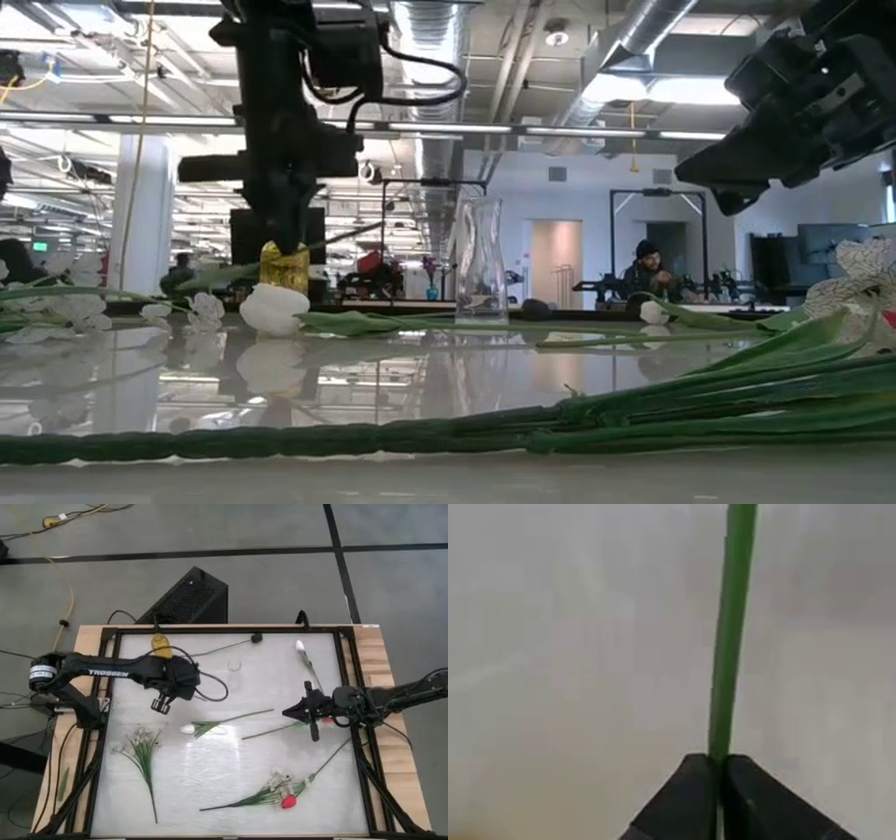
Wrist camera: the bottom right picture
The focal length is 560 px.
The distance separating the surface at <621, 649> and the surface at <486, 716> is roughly six centimetres.
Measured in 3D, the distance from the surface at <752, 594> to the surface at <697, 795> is nine centimetres.
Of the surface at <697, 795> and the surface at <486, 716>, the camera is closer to the surface at <697, 795>.
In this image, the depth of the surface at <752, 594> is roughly sixteen centimetres.
